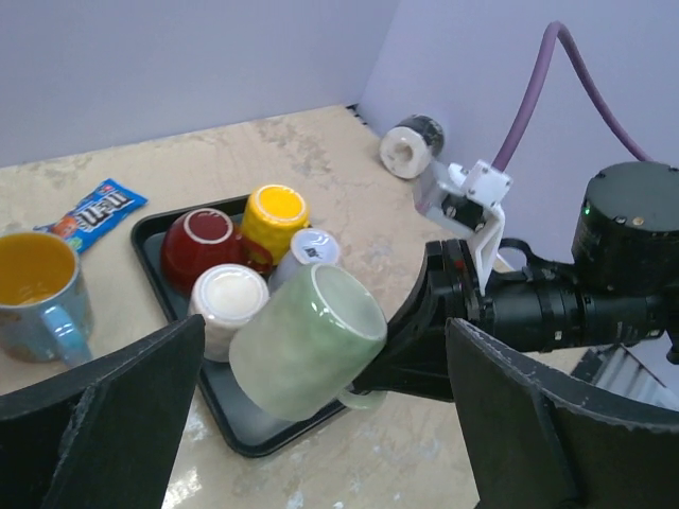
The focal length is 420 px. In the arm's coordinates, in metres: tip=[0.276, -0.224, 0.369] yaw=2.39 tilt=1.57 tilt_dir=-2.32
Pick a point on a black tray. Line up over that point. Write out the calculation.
Black tray: pixel (253, 434)
Spot straight below the gripper: below the image
Offset right in the image ≈ 0.018 m
Offset up in the image ≈ 0.076 m
Image right, in the arm's axes = (cos(yaw), sin(yaw)) = (cos(2.39), sin(2.39)) = (-0.731, 0.683)
Image up, in the arm's axes = (-sin(yaw), cos(yaw)) = (-0.683, -0.731)
Move = offset right * image right + offset up * image up = 0.018 * (-0.731, 0.683) + 0.076 * (-0.683, -0.731) = (-0.065, -0.043) m
New position = tip + move = (0.276, -0.224) + (-0.065, -0.043) = (0.211, -0.267) m
Distance to move = sqrt((-0.065)^2 + (-0.043)^2) = 0.078 m
Already lined up (within 0.02 m)? 0.078 >= 0.02, so no
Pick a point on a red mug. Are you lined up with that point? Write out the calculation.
Red mug: pixel (204, 239)
Spot straight below the gripper: below the image
Offset right in the image ≈ -0.080 m
Offset up in the image ≈ 0.261 m
Image right, in the arm's axes = (cos(yaw), sin(yaw)) = (cos(2.39), sin(2.39)) = (-0.731, 0.683)
Image up, in the arm's axes = (-sin(yaw), cos(yaw)) = (-0.683, -0.731)
Move = offset right * image right + offset up * image up = -0.080 * (-0.731, 0.683) + 0.261 * (-0.683, -0.731) = (-0.120, -0.245) m
New position = tip + move = (0.276, -0.224) + (-0.120, -0.245) = (0.156, -0.469) m
Distance to move = sqrt((-0.120)^2 + (-0.245)^2) = 0.273 m
Lined up (within 0.02 m)? 0.273 >= 0.02, so no
